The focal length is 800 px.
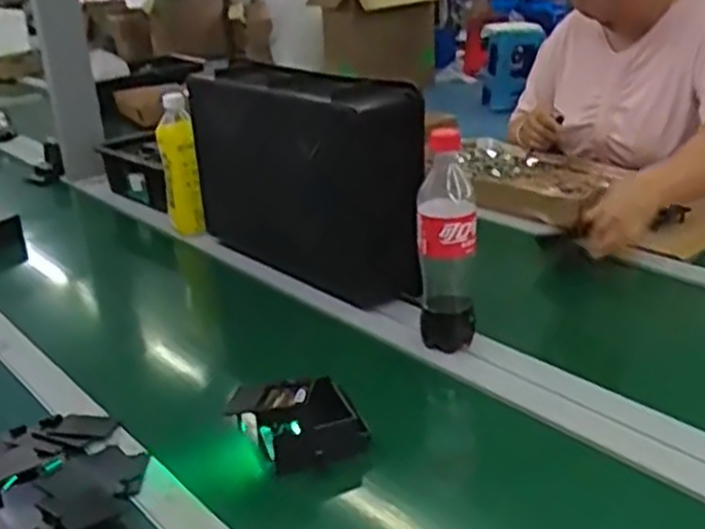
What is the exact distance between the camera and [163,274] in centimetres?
147.2

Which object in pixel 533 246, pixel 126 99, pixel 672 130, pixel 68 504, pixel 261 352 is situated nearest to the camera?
pixel 68 504

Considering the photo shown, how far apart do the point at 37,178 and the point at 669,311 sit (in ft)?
4.264

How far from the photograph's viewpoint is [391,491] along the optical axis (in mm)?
947

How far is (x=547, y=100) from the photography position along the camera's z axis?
5.262 feet

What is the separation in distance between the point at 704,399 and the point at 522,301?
36.7cm

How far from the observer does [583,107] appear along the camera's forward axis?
158.0 cm

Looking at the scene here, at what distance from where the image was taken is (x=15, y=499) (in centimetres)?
65.8

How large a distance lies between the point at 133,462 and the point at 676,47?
114.0 centimetres

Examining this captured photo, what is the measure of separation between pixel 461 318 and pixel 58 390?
505 millimetres

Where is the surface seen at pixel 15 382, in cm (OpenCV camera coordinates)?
(-38.9, 13.6, 92.7)

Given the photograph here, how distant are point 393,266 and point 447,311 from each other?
0.146 meters

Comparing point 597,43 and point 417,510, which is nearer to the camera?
point 417,510

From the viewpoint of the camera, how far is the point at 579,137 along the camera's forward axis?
1521 millimetres

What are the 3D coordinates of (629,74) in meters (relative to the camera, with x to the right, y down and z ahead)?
(0.499, -0.342, 1.444)

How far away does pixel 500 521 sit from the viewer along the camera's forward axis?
0.975 meters

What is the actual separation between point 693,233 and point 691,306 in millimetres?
118

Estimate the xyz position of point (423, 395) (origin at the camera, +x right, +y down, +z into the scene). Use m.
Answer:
(0.082, 0.152, 0.927)

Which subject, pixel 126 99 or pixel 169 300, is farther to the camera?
pixel 126 99

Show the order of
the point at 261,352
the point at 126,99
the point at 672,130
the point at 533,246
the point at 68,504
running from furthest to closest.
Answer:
the point at 126,99 > the point at 672,130 > the point at 533,246 > the point at 261,352 > the point at 68,504

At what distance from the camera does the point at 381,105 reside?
0.951 m

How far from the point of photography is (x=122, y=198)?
1.608 metres

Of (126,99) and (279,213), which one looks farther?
(126,99)
